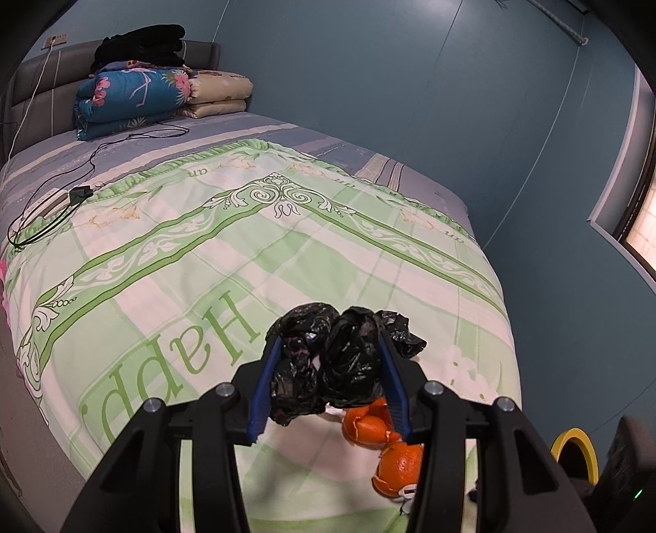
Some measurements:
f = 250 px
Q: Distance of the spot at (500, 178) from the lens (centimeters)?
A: I'd say 126.8 centimeters.
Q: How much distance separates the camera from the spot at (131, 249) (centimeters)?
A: Its depth is about 29.9 centimeters.
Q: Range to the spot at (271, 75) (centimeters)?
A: 140.5 centimeters or so.
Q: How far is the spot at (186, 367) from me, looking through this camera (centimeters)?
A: Close to 21.7 centimeters.
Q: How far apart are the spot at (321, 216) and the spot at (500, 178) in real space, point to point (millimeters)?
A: approx 1456 millimeters
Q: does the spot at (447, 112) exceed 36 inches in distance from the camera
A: Yes
